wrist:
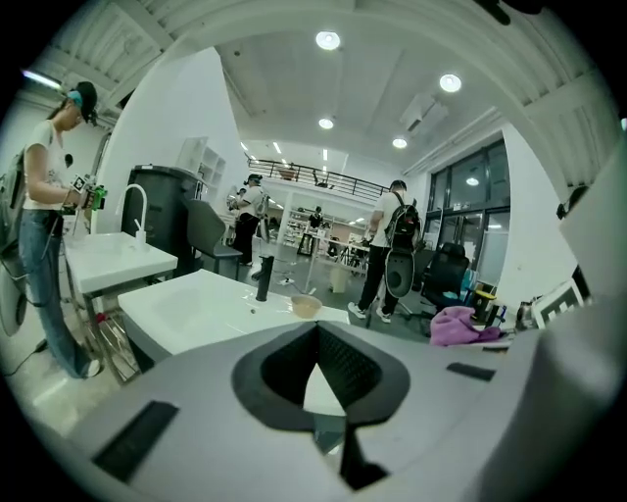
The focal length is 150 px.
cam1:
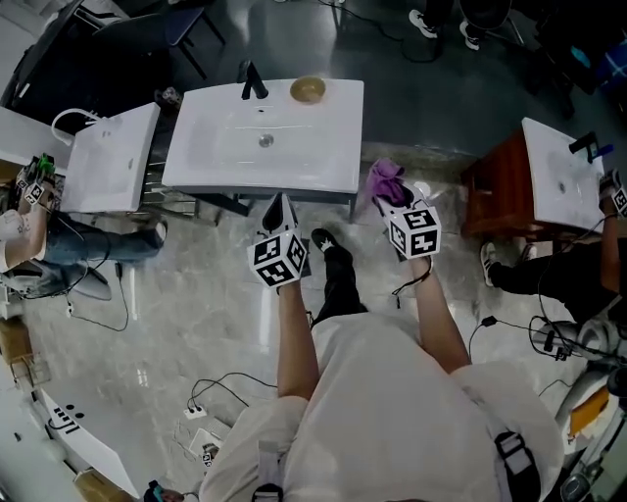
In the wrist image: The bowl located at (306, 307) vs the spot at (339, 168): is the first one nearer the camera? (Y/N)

Y

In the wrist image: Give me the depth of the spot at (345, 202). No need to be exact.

approximately 17 feet

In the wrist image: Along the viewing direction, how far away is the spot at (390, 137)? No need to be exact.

approximately 13 feet

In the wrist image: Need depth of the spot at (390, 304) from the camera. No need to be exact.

approximately 4 feet

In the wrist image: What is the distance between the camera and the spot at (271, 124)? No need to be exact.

approximately 14 feet

